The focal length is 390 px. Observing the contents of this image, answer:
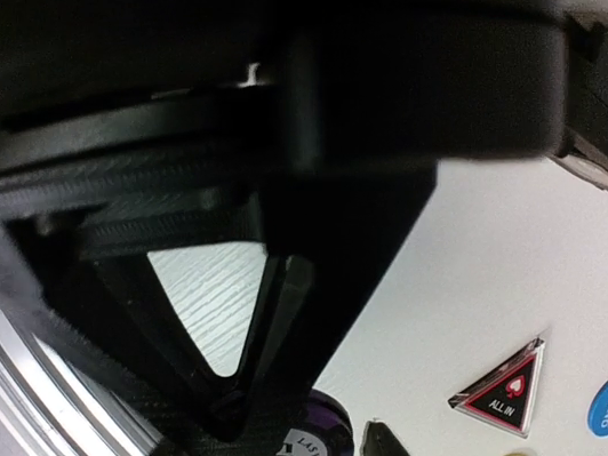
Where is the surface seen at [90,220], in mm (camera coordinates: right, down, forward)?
(-27, -1, 45)

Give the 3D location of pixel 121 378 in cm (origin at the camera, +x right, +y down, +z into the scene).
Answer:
(-3.1, 2.6, 5.9)

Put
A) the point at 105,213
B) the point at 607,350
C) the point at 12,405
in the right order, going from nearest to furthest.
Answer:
1. the point at 105,213
2. the point at 12,405
3. the point at 607,350

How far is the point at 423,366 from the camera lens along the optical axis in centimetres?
21.1

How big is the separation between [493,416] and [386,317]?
10.0 centimetres

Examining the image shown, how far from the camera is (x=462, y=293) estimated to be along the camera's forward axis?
8.22 inches

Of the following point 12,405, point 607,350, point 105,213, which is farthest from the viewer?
point 607,350

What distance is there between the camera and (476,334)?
0.690ft

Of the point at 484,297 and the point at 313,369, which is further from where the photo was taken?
the point at 484,297

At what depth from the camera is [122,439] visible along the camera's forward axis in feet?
0.65

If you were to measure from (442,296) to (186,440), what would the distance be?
0.17 metres

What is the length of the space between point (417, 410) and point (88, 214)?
223 millimetres

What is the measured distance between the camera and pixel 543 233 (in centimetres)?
20.8

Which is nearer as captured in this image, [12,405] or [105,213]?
[105,213]

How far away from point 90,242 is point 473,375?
0.749 feet

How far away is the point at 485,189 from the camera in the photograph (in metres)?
0.21

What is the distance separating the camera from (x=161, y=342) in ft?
0.26

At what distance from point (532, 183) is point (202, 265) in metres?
0.20

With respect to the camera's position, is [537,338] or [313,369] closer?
[313,369]

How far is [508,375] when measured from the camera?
206 millimetres

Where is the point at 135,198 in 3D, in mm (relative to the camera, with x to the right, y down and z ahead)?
(-17, -3, 37)

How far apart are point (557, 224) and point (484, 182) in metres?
0.06

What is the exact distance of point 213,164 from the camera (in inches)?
1.42
